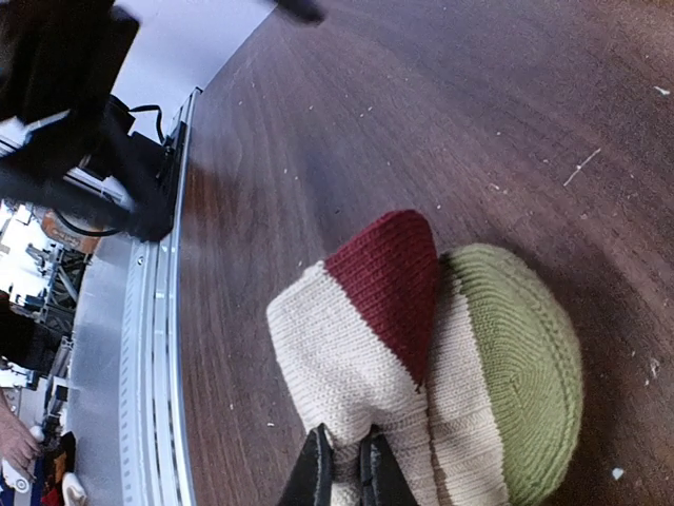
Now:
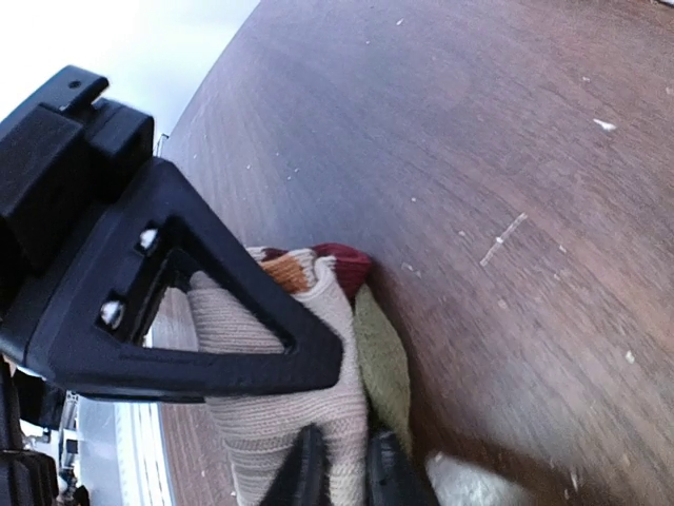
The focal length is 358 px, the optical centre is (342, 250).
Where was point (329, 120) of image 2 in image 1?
[406, 68]
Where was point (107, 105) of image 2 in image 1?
moved
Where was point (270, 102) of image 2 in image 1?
[335, 53]
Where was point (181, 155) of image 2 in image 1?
[221, 103]
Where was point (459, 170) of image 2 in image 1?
[541, 112]
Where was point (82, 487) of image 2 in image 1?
[69, 434]
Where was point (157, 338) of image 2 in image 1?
[181, 275]
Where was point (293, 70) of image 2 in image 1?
[362, 27]
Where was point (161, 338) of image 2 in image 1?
[187, 274]
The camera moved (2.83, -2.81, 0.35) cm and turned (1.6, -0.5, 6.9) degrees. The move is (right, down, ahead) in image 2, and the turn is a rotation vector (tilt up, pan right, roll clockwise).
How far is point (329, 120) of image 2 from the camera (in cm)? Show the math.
In image 1: (406, 68)
Lens distortion: too large to triangulate
Estimated depth ≈ 15.6 cm
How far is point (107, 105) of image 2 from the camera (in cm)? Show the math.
In image 1: it moved, so can't triangulate
Estimated depth ≈ 7.0 cm
